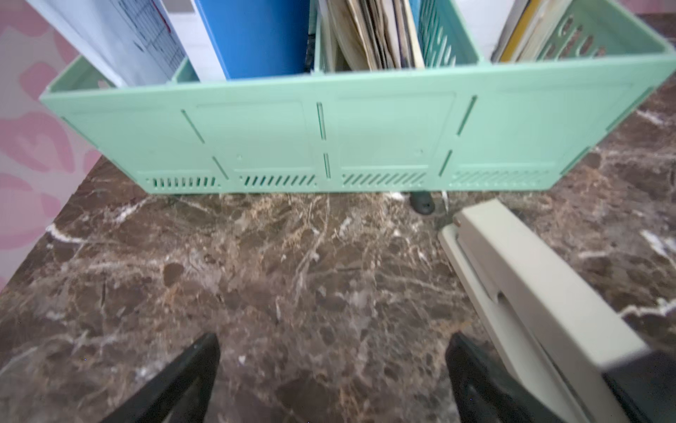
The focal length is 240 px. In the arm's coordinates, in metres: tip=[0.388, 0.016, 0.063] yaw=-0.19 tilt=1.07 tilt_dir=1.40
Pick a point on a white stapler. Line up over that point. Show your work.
White stapler: at (541, 285)
Spot straight below the gripper: (335, 356)
Offset right in the picture ≈ 0.093 m
Offset up in the picture ≈ 0.020 m
Picture right, in the arm's axes = (cos(yaw), sin(yaw)) = (cos(-0.19), sin(-0.19)) = (0.982, -0.189)
Picture up, in the arm's axes = (-sin(yaw), cos(yaw)) = (0.189, 0.982)
Move = offset right * picture right + offset up * picture up = 0.093 * (0.982, -0.189) + 0.020 * (0.189, 0.982) = (0.095, 0.002) m
New position = tip + move = (0.388, 0.016) + (0.095, 0.002) = (0.483, 0.018) m
Length of the move = sqrt(0.095^2 + 0.002^2) = 0.095 m
Lined up before the move (within 0.02 m)? 0.095 >= 0.02, so no
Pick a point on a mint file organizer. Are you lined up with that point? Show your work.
Mint file organizer: at (365, 139)
Spot straight below the gripper: (335, 356)
Offset right in the picture ≈ 0.023 m
Offset up in the picture ≈ 0.103 m
Picture right, in the arm's axes = (cos(yaw), sin(yaw)) = (cos(-0.19), sin(-0.19)) = (0.982, -0.189)
Picture up, in the arm's axes = (-sin(yaw), cos(yaw)) = (0.189, 0.982)
Move = offset right * picture right + offset up * picture up = 0.023 * (0.982, -0.189) + 0.103 * (0.189, 0.982) = (0.042, 0.097) m
New position = tip + move = (0.388, 0.016) + (0.042, 0.097) = (0.430, 0.113) m
Length of the move = sqrt(0.042^2 + 0.097^2) = 0.106 m
Lined up (within 0.02 m)? 0.106 >= 0.02, so no
